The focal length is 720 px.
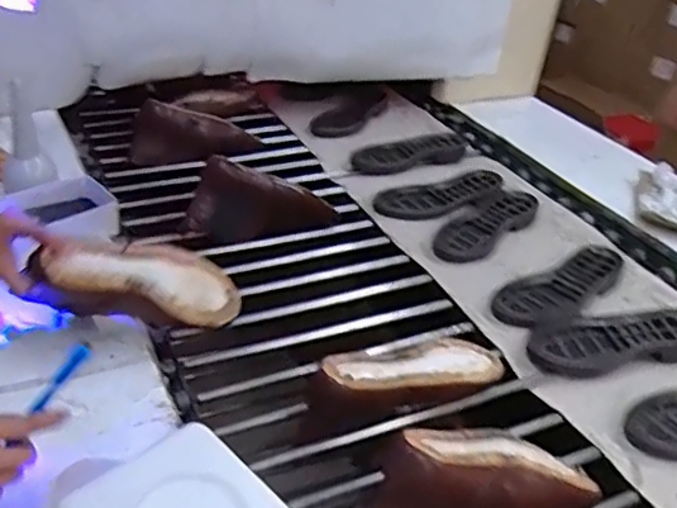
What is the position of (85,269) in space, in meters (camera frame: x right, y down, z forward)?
(-0.279, 0.017, 0.769)

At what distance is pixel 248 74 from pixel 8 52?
0.488 m

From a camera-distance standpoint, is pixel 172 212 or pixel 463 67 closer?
pixel 172 212

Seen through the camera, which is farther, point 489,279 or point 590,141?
point 590,141

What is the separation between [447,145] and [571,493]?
2.940 feet

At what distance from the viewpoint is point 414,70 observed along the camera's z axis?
167.6 centimetres

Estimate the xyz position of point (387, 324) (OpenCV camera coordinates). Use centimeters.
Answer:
(6.7, 9.8, 103.6)

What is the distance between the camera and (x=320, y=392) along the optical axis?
0.882 meters

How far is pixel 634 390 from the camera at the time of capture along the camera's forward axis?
3.152 ft

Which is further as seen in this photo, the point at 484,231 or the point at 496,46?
the point at 496,46

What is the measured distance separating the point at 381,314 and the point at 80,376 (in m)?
0.437

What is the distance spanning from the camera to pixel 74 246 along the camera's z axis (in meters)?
0.771

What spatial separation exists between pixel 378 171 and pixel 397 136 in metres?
0.219

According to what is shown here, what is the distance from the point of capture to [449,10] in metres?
1.588

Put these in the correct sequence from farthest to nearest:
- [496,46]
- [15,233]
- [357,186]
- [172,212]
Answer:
[496,46]
[357,186]
[172,212]
[15,233]

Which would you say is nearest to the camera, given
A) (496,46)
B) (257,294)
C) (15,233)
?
(15,233)

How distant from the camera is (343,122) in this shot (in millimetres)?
1613

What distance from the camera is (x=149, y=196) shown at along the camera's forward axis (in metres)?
1.242

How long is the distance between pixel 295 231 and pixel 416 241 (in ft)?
0.669

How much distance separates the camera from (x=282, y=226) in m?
1.194

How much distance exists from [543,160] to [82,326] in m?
1.012

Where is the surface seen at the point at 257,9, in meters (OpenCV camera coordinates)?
(-0.157, -0.478, 1.371)

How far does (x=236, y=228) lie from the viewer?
1.146 metres
